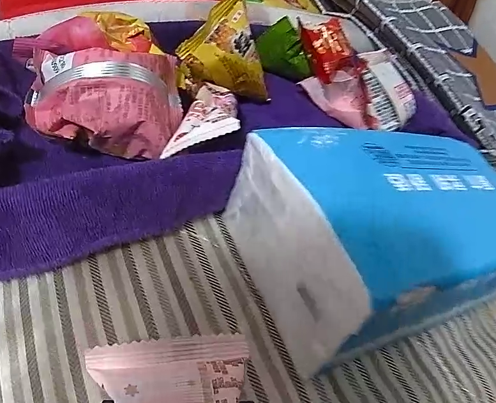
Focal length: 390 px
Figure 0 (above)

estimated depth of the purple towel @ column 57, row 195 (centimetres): 13
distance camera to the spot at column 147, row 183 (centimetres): 15
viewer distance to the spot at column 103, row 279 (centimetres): 15
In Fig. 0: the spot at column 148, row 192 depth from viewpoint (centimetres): 15
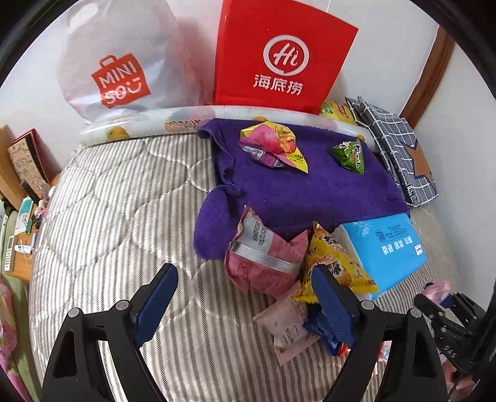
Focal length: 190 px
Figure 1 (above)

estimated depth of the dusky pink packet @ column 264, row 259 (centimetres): 14
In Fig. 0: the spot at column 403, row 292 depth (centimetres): 11
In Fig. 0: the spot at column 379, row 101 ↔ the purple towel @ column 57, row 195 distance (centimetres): 22
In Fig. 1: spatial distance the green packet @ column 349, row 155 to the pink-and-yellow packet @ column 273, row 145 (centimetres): 16
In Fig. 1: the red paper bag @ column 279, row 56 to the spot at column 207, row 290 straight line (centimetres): 37
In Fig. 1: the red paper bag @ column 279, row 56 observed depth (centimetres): 24
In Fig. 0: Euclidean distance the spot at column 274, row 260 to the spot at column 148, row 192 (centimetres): 6
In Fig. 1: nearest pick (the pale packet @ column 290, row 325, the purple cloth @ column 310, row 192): pale packet
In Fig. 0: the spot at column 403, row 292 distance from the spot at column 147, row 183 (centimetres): 10
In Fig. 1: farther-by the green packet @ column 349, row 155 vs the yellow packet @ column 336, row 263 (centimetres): 15
